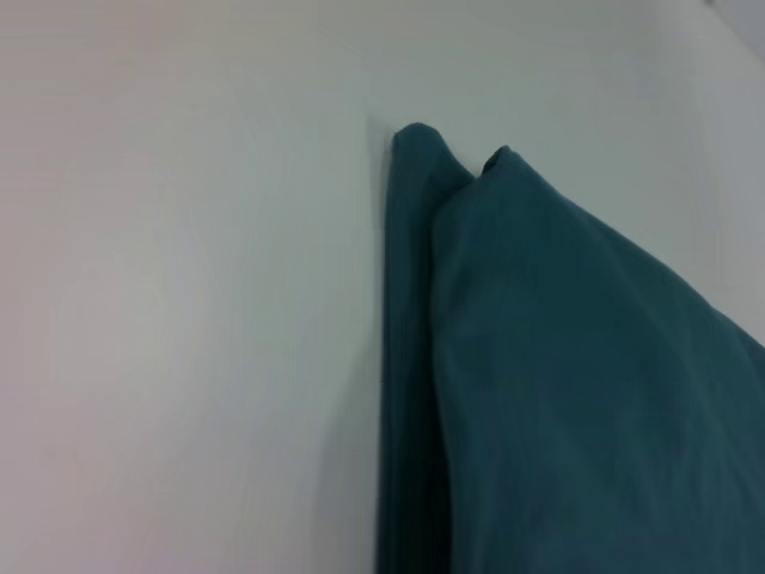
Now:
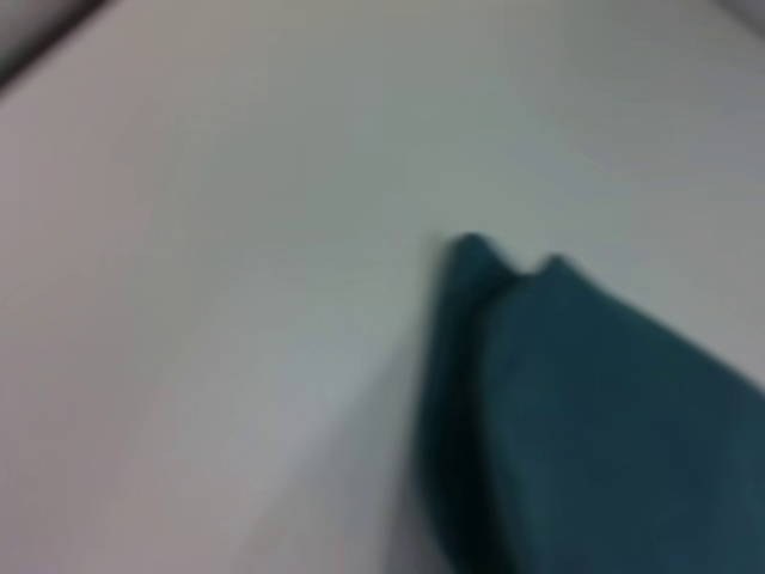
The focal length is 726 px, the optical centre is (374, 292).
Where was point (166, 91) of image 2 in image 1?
out of view
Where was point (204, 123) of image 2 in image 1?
out of view
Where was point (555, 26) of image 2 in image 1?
out of view
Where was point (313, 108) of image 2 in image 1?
out of view
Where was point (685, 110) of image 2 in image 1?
out of view
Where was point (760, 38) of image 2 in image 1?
out of view
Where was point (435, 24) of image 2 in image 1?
out of view
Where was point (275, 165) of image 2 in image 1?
out of view
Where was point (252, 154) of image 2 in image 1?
out of view
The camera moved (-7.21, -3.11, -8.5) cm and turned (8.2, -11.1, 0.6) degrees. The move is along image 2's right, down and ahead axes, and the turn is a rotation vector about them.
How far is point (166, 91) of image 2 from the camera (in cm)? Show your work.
Match in image 1: out of view, so can't triangulate
Depth by eye ≈ 30.8 cm
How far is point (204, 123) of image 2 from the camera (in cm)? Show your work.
Match in image 1: out of view, so can't triangulate
Depth by eye ≈ 30.8 cm
